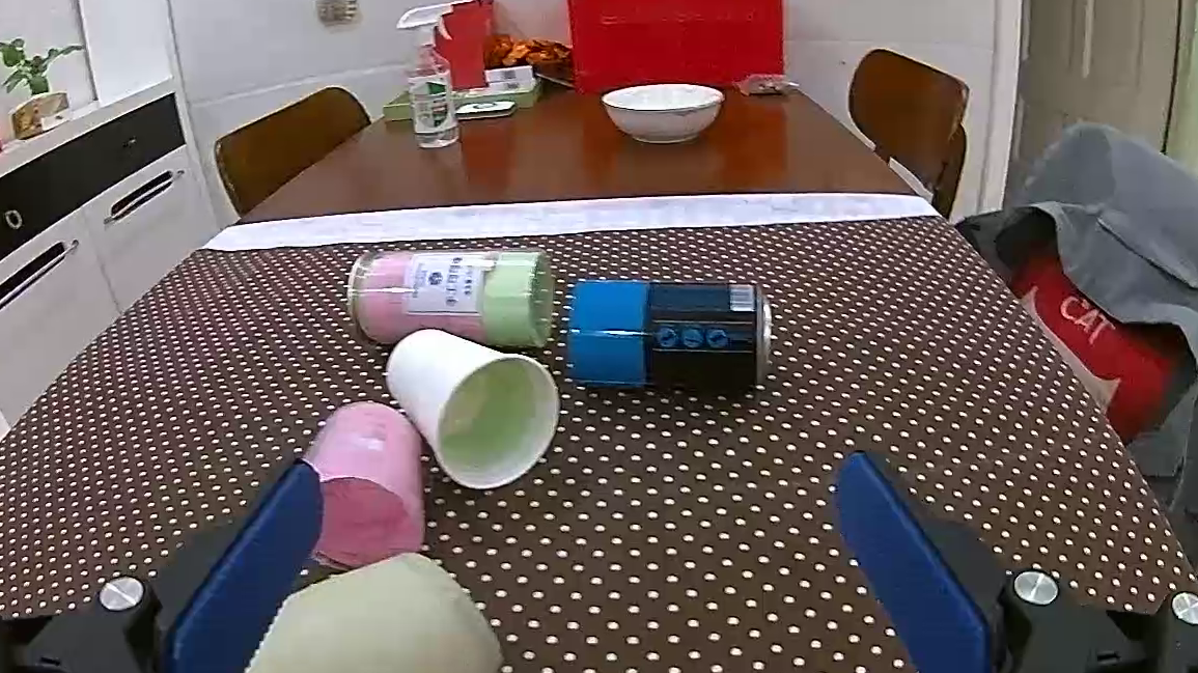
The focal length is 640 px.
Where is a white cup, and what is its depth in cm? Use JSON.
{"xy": [484, 407], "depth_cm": 34.6}
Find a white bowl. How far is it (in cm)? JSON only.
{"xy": [669, 112], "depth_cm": 82.1}
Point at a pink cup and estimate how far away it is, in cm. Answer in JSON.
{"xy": [364, 453], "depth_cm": 27.6}
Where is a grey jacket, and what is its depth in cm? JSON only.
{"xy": [1119, 209], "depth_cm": 53.4}
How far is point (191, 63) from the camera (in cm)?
142.5
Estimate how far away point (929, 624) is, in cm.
7.2
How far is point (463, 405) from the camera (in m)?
0.344
